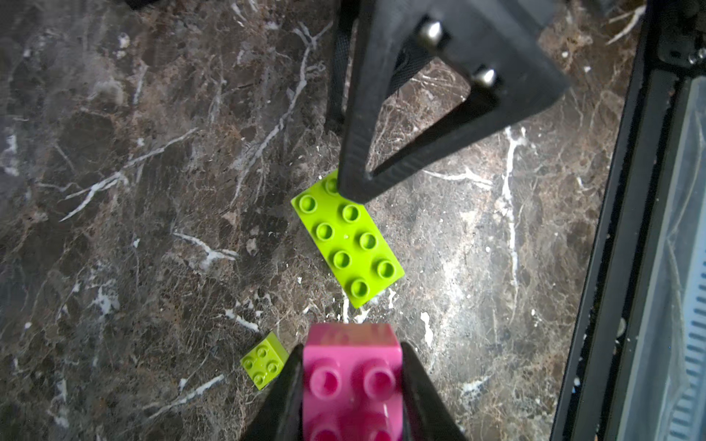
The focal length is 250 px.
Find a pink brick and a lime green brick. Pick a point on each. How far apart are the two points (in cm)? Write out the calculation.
Pink brick: pixel (351, 406), depth ≈ 7.6 cm
Lime green brick: pixel (346, 236), depth ≈ 12.9 cm
Difference in the image plane ≈ 4.4 cm
Depth difference = 12.9 - 7.6 = 5.3 cm
Straight-line distance = sqrt(difference in the image plane^2 + depth difference^2) = sqrt(4.4^2 + 5.3^2) = 6.9 cm
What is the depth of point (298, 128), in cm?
26.3
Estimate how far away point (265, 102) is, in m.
0.266
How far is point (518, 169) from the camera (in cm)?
25.5
